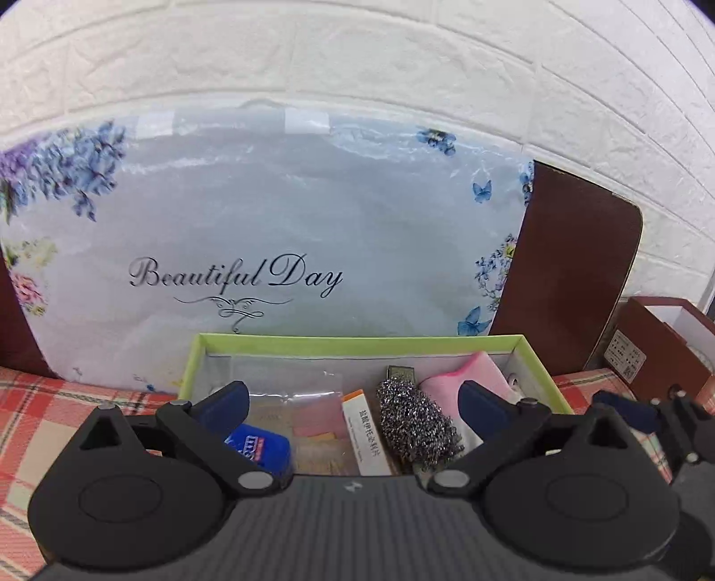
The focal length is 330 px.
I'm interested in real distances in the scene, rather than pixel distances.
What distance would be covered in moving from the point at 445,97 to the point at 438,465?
261 mm

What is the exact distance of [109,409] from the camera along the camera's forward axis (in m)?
0.079

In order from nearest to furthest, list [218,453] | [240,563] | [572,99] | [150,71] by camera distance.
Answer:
[240,563] < [218,453] < [150,71] < [572,99]

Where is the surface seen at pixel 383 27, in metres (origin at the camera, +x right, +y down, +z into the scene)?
(0.022, -0.199, 0.180)

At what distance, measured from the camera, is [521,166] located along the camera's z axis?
0.758 ft

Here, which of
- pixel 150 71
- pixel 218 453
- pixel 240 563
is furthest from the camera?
pixel 150 71

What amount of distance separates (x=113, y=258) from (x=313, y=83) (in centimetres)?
20.3

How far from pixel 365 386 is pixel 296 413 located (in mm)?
62

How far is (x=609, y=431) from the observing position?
0.070 m

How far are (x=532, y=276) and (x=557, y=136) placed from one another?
140 millimetres

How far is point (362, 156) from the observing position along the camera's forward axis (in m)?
0.211

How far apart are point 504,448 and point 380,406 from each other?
0.537 feet

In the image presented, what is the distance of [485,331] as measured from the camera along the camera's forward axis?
0.314 metres

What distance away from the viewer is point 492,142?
9.16 inches

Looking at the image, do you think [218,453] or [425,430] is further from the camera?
[425,430]

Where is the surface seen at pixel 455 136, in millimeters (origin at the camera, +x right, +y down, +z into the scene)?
(76, -123, 217)

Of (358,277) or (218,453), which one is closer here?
(218,453)

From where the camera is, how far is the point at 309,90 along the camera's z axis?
20.0 centimetres

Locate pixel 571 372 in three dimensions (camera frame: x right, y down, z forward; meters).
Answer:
(0.308, 0.098, 0.388)

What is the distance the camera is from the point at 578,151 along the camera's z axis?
24.8cm

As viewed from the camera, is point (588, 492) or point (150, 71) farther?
point (150, 71)

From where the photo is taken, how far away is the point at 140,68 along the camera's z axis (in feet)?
0.531

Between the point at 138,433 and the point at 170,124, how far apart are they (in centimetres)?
19.7
